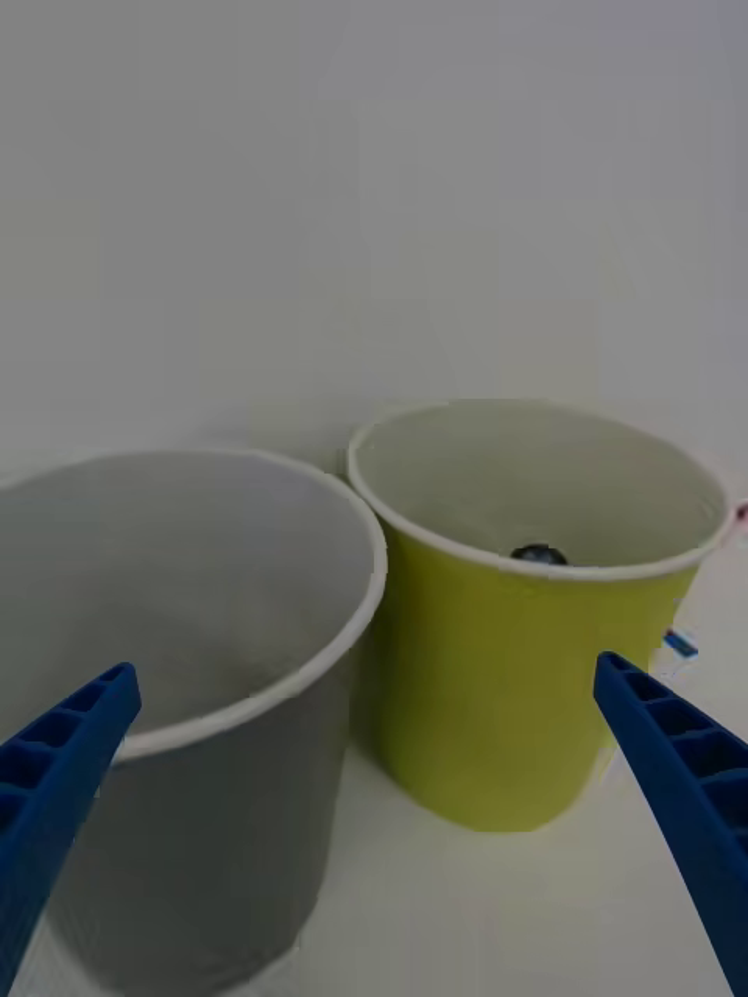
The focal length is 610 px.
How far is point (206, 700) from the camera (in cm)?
38.0
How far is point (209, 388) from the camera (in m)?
0.371
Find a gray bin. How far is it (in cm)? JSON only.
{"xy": [203, 781], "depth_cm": 20.1}
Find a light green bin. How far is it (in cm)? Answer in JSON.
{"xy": [499, 701], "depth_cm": 32.0}
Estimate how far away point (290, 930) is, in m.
0.322
